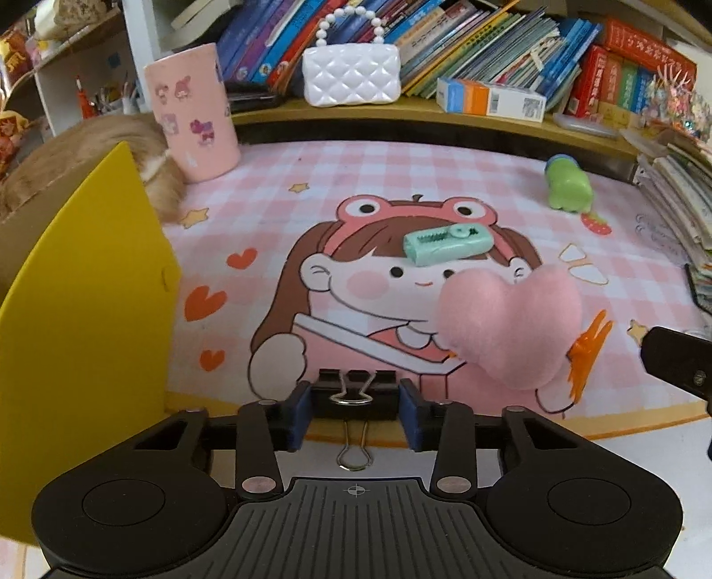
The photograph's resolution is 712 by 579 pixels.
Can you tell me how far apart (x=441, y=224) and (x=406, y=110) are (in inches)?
8.06

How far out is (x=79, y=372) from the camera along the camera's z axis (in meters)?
0.10

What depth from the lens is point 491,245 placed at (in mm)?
233

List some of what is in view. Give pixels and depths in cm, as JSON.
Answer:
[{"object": "black binder clip", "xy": [355, 397], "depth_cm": 13.0}, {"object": "white purse", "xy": [352, 78], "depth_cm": 34.5}, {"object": "pink cup", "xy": [194, 112], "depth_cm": 27.9}, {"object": "pink cartoon mat", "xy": [401, 178], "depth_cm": 31.5}, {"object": "mint green clip", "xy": [447, 244], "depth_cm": 22.2}, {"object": "yellow cardboard box", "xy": [85, 303], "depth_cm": 10.7}]

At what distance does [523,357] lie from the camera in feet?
0.45

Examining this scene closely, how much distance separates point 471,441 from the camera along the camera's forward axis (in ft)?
0.25

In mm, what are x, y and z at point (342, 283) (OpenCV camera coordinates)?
(-11, -16, 222)

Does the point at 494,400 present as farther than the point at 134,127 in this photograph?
No

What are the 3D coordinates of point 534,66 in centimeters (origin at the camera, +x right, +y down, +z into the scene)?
(25.0, -34.1, 32.9)

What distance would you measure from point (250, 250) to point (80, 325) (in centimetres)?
16.0

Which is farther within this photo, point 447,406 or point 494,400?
point 494,400

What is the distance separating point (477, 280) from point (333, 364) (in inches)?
3.48

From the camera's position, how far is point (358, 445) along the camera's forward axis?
0.493 feet

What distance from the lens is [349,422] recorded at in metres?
0.16

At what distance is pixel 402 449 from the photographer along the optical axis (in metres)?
0.15

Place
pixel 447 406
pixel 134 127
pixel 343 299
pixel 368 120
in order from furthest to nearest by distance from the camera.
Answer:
pixel 368 120 > pixel 134 127 > pixel 343 299 > pixel 447 406

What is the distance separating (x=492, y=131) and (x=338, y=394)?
41.8 centimetres

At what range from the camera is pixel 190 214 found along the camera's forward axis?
0.971 feet
